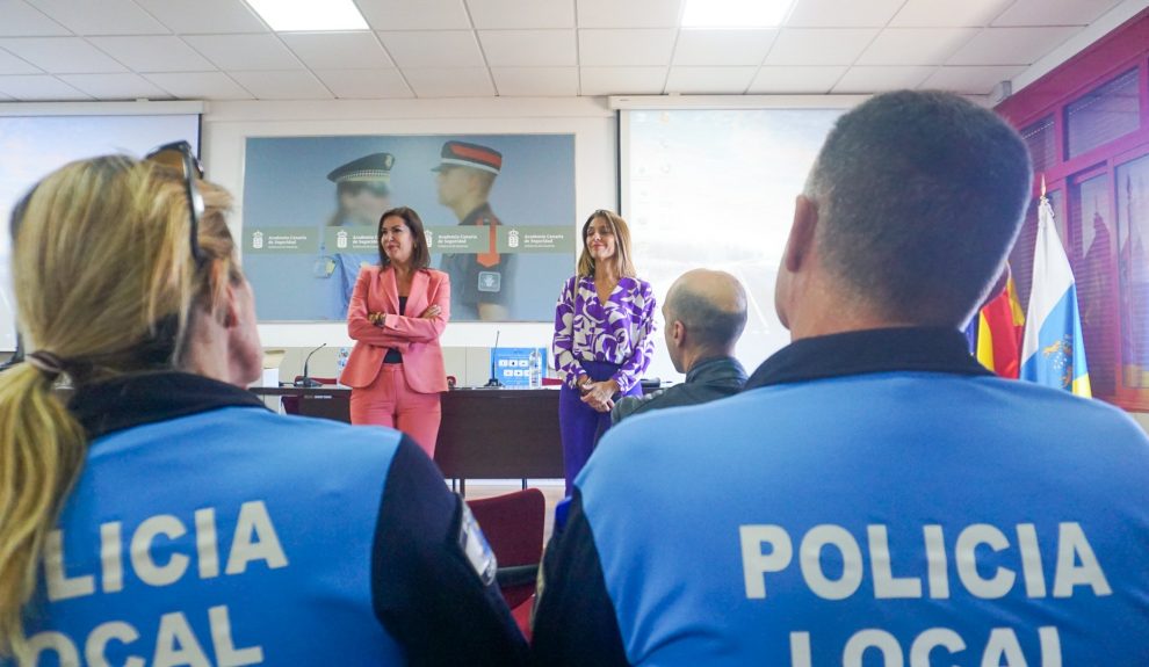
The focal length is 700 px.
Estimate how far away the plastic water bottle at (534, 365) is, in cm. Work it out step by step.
Opposite edges: (535, 348), (535, 388)
Real size across the view ≈ 27.5 cm
Size in pixels = 388 − 348 = 40 px
Depth = focal length × real size / size in pixels = 700 × 27.5 / 40 = 481.2 cm
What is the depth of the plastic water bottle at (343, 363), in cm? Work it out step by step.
Opposite edges: (344, 347), (338, 383)
Real size across the view ≈ 25.7 cm
Size in pixels = √((344 − 338)² + (383 − 347)²) = 36 px
Depth = focal length × real size / size in pixels = 700 × 25.7 / 36 = 499.7 cm
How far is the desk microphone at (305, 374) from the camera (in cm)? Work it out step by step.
Opposite edges: (315, 347), (310, 387)
Real size across the view ≈ 22.8 cm
Size in pixels = √((315 − 310)² + (387 − 347)²) = 40 px
Depth = focal length × real size / size in pixels = 700 × 22.8 / 40 = 399.0 cm
